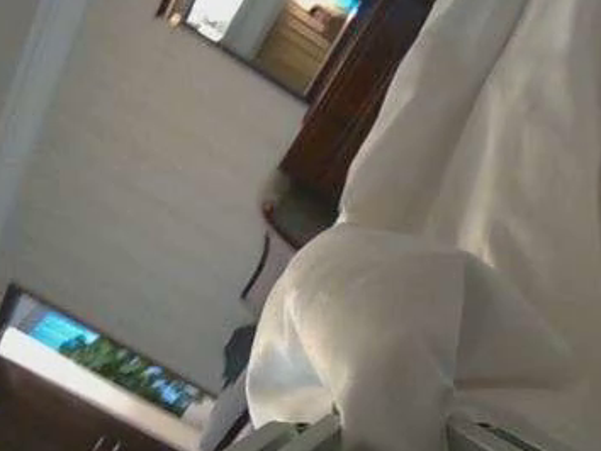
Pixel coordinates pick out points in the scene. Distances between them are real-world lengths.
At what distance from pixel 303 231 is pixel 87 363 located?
131.88 inches

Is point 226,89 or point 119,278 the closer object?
point 226,89

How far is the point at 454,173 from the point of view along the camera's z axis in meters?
0.479

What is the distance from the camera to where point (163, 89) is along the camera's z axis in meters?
3.941

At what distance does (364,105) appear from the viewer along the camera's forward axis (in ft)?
10.671

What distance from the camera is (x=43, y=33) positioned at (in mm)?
3925

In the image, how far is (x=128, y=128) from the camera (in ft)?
13.451

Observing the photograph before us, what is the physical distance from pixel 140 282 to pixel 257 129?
141.9 cm

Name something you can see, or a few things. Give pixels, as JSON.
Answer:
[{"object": "duvet", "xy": [369, 338]}]

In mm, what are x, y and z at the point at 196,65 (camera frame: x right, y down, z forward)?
(-581, -902, 3844)

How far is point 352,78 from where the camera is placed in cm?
320.8

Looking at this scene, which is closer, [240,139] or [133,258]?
[240,139]

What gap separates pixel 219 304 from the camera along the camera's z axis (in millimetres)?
4526

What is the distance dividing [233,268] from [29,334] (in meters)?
1.883

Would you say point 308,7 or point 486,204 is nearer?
point 486,204

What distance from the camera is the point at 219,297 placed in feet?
14.783

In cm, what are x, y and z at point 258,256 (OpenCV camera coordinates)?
(-26.1, 20.5, 430.5)

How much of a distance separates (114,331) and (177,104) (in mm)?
1783
